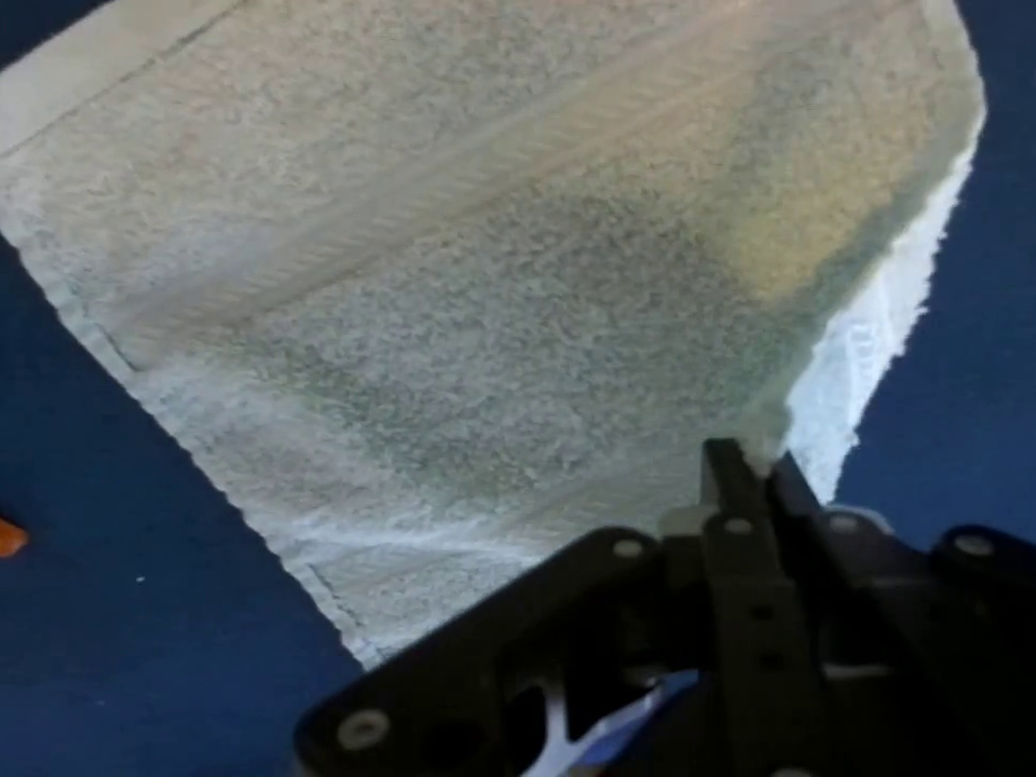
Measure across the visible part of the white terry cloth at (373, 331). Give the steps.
Real span ≈ 23.0 cm
Opposite edges: (70, 331), (908, 331)
Span in pixels = 908 − 70 = 838 px
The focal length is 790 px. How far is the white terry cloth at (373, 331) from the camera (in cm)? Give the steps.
Depth = focal length × real span ÷ span in pixels = 790 × 23.0 ÷ 838 = 21.7 cm
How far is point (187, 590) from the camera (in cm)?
26.3
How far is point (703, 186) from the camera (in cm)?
19.4
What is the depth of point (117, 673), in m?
0.282
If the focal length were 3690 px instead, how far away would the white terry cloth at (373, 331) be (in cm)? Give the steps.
Depth = focal length × real span ÷ span in pixels = 3690 × 23.0 ÷ 838 = 101.3 cm
